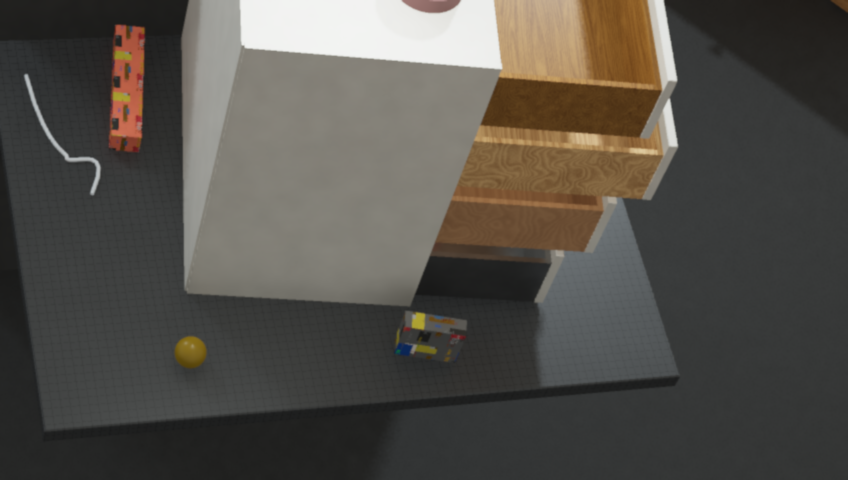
- Tell me which of point (160, 181) and point (261, 43) sits nearer to the lens.
= point (261, 43)
- Roughly how far is the ball at (190, 352) from the box at (430, 336) in the actual scene (m)?
= 0.33
- camera to the box at (430, 336) distance pls
Measure in m.
= 3.05
- how far away is point (630, 209) from the camera in this shot
Measure in m.
= 4.30
- From the camera, how far is the ball at (190, 352) (m)?
= 2.97
- How far is point (436, 330) from where the picture was taken (m)?
= 3.04
- Camera distance of point (235, 311) (m)?
= 3.07
